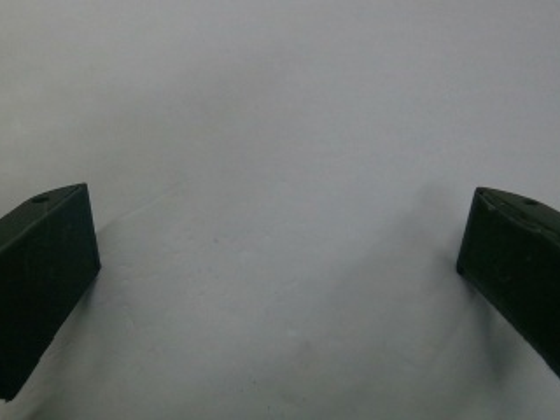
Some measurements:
**Question:** How far back from the lens is point (207, 315)? (Unit: centimetres) Just the number.
**Answer:** 9.1

**Question:** What distance is there between point (207, 315) and point (137, 142)? (Unit: centimetres) Just the number.
**Answer:** 5.4

**Question:** Distance of point (25, 62) relative to point (405, 305)? (Unit: centimetres) Just the number.
**Answer:** 13.6

**Question:** depth from camera for point (119, 160)
(Unit: centimetres) Just the number.
**Answer:** 10.6

**Question:** What's the depth to point (405, 305)? (Unit: centimetres) Just the number.
**Answer:** 9.6

**Question:** Give the 3D distance separating point (156, 21) and point (27, 361). (Unit: centimetres) Just the number.
**Answer:** 11.3

